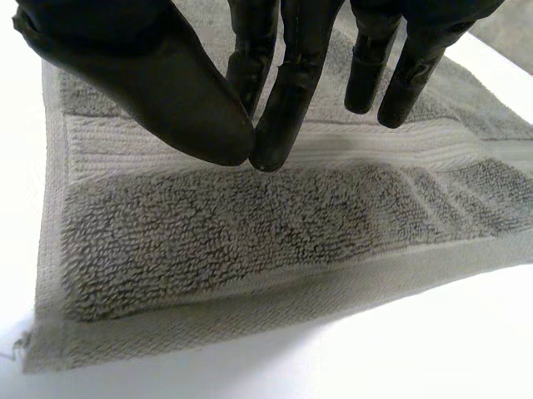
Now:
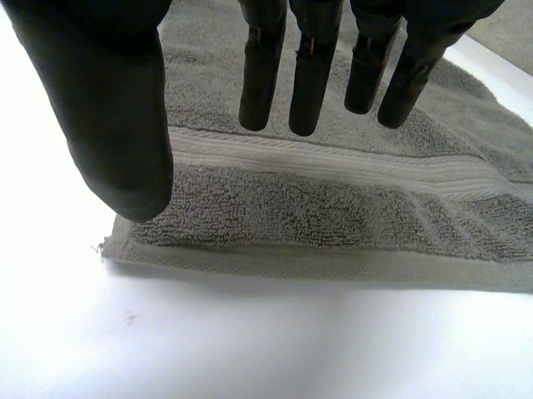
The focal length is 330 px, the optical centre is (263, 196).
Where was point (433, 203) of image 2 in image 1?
[424, 178]
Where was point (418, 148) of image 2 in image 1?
hidden
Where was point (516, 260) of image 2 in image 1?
[512, 232]
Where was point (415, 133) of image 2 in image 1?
hidden
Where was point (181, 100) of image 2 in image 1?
hidden
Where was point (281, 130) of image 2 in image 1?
hidden
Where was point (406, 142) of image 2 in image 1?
hidden
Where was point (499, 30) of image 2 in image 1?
out of view
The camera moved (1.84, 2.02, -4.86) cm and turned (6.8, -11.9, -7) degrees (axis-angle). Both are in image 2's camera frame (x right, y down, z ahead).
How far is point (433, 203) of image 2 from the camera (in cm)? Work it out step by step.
In image 1: (424, 178)
Lens distortion: small
With the camera's turn undone = (424, 178) rotated by (-6.8, 11.9, 7) degrees = (519, 245)
Shift in x = 519 - 433 = 86 px
Pixels from centre = 519 - 263 = 256 px
Depth = (focal length × move right - pixels from centre × move ahead) / shift = (330 × 1.84 - 256 × (-4.86)) / 86 = (607.2 - (-1244.16)) / 86 = 1851.36 / 86 = 21.5 cm
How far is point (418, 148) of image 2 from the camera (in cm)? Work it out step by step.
In image 1: hidden, so can't triangulate
Estimated depth ≈ 25.3 cm
